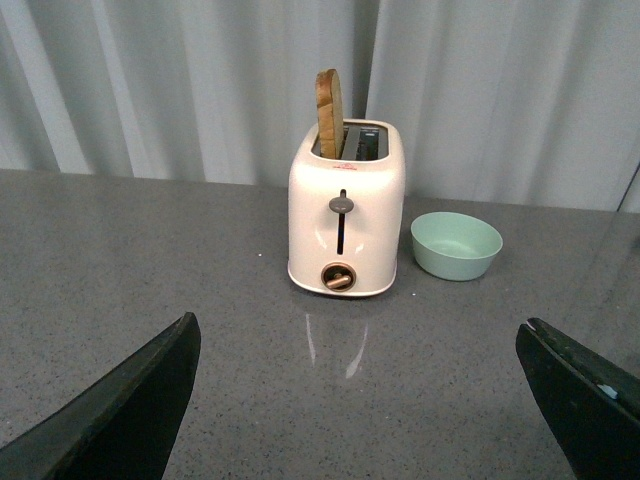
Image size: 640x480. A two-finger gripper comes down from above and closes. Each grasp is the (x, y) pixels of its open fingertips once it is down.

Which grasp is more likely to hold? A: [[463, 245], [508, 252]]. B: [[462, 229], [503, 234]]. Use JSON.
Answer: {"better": "A", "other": "finger_hits_object"}

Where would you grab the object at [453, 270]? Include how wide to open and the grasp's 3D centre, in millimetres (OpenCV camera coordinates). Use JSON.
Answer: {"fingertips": [[466, 253], [514, 261]], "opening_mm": 62, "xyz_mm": [230, 16, 536]}

